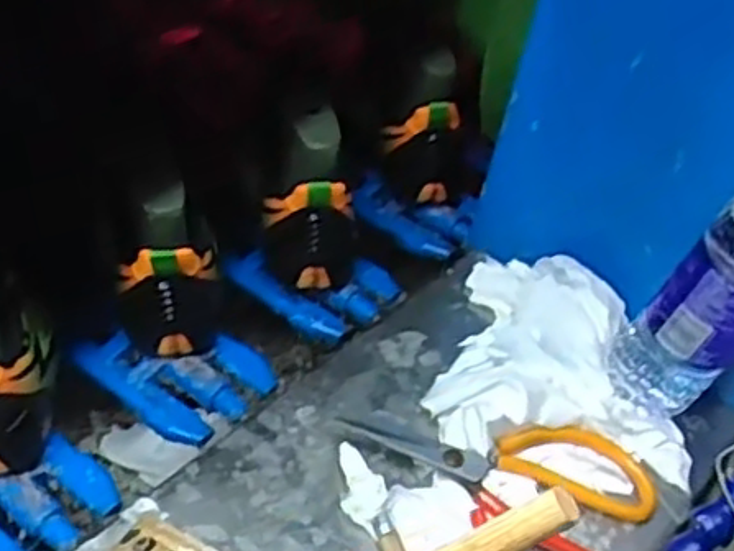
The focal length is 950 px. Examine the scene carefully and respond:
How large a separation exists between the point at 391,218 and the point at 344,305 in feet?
0.44

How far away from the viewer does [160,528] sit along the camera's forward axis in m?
0.51

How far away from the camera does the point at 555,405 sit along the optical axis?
599 millimetres

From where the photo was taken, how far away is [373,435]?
58.9cm

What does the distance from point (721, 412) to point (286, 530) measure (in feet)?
1.08

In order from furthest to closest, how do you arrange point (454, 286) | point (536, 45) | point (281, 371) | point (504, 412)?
point (281, 371)
point (454, 286)
point (536, 45)
point (504, 412)

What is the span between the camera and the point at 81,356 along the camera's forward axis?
65.7cm

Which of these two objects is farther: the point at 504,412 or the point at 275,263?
the point at 275,263

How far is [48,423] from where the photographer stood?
58.1 centimetres

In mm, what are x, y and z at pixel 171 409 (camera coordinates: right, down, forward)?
(-130, 89, 626)

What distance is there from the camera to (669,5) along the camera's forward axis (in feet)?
1.90

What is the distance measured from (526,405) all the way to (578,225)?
160 millimetres

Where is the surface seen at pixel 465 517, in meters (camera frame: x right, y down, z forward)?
(0.058, 0.143, 0.552)

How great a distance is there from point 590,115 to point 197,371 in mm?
315

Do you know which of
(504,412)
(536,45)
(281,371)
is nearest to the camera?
(504,412)

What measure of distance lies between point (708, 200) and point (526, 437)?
194 millimetres

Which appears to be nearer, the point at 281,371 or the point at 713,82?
the point at 713,82

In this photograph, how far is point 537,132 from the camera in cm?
67.5

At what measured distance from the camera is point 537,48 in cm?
64.7

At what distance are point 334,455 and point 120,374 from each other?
171 millimetres

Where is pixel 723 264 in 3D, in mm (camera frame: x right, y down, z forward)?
(211, -6, 571)

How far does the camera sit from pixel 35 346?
1.881 feet

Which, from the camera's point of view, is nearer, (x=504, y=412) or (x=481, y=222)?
(x=504, y=412)
